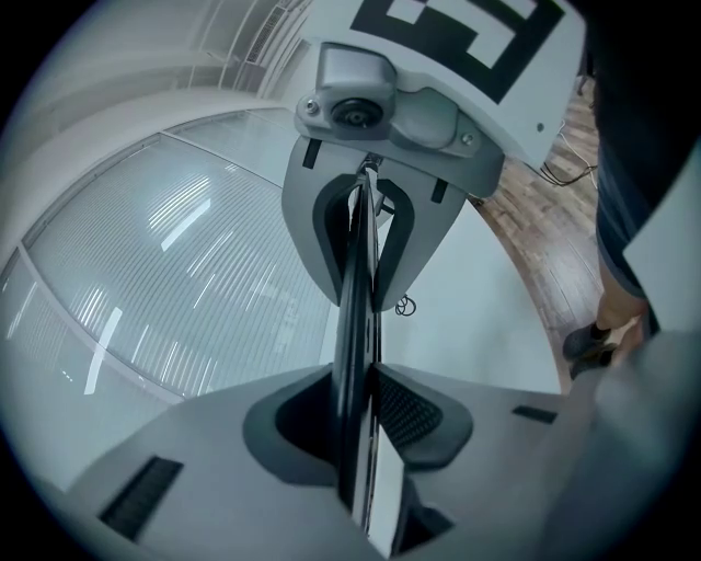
Question: Next, the distance between the surface at x=294, y=192 and the surface at x=256, y=178.
1) 967 millimetres
2) 512 millimetres
Answer: 1

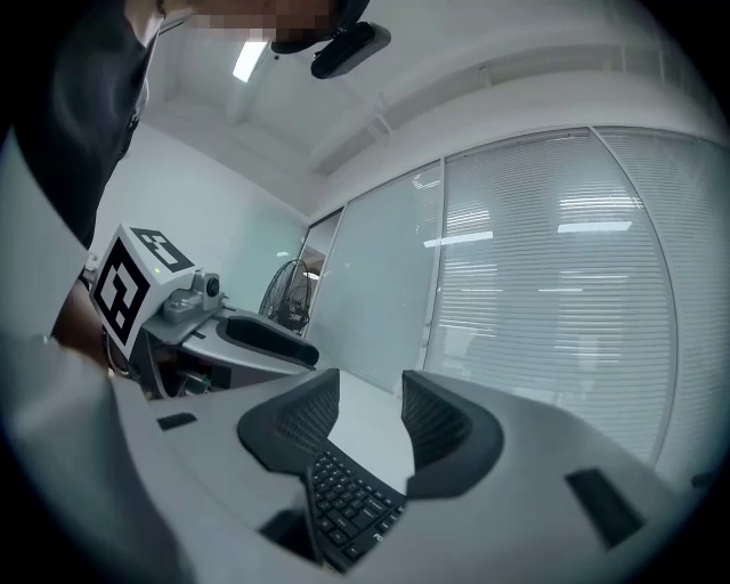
Question: Next, the distance between the surface at x=405, y=278 and the surface at x=495, y=229.
1) 503 millimetres
2) 837 millimetres
Answer: 1

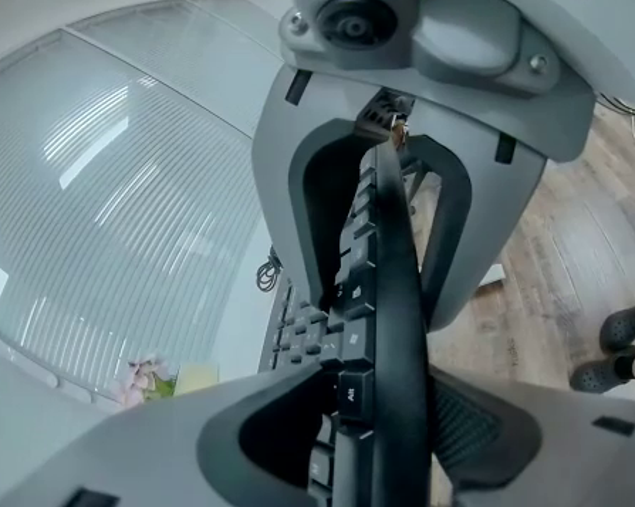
Question: Next, the distance between the surface at x=524, y=357 and the surface at x=209, y=323.
1) 637 millimetres
2) 966 millimetres
Answer: 2

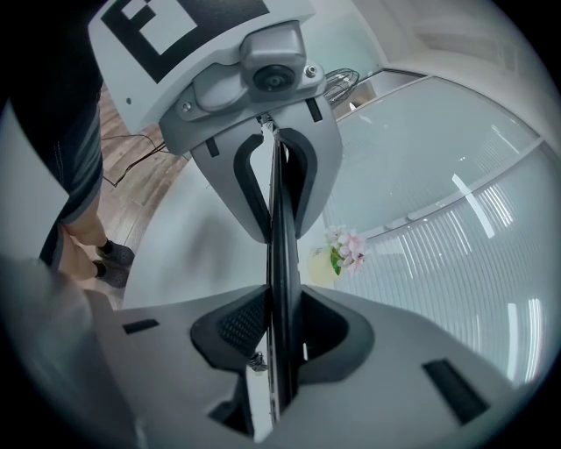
Question: Next, the distance between the surface at x=353, y=131 and the surface at x=336, y=267.
1) 1864 millimetres
2) 959 millimetres
3) 493 millimetres
Answer: 2

